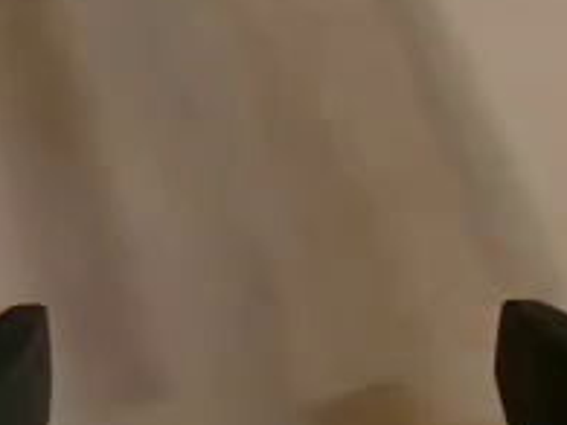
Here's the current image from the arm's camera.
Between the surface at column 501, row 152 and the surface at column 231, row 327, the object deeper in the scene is the surface at column 231, row 327.
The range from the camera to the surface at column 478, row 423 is 34.1 centimetres.
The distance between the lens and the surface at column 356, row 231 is 35.2 centimetres.
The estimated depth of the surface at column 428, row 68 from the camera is 36.8 centimetres.
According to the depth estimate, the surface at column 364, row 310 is 34.7 centimetres from the camera.
